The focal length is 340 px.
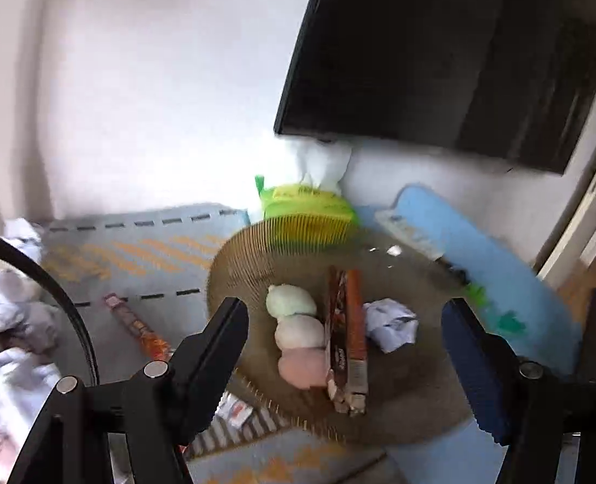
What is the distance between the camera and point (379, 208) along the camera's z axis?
591 millimetres

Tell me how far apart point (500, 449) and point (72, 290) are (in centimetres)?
45.8

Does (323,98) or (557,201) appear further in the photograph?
(557,201)

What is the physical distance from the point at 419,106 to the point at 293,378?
1.109 ft

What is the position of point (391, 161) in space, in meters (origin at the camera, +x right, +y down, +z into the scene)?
(0.158, -0.136, 0.539)

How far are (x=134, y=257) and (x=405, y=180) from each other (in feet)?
1.548

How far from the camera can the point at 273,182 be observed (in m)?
0.455

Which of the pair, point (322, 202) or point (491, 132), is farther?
point (491, 132)

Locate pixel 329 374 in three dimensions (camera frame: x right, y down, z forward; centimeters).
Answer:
(2.4, 11.2, 26.8)

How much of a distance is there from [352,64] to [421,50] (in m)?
0.097

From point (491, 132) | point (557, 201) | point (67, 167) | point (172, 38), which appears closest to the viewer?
point (172, 38)

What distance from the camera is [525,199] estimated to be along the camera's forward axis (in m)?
0.921

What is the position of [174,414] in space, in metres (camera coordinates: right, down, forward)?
(-0.031, 0.042, 0.070)

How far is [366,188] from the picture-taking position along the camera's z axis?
555mm

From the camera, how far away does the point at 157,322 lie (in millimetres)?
299

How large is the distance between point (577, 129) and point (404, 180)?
0.600m

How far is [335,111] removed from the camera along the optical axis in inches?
12.96

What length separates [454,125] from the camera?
0.419 metres

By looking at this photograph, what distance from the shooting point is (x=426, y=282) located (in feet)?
1.187

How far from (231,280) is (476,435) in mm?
278

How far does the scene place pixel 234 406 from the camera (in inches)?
9.92

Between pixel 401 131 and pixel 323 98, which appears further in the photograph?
pixel 401 131

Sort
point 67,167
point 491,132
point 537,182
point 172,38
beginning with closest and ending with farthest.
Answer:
point 172,38 < point 67,167 < point 491,132 < point 537,182
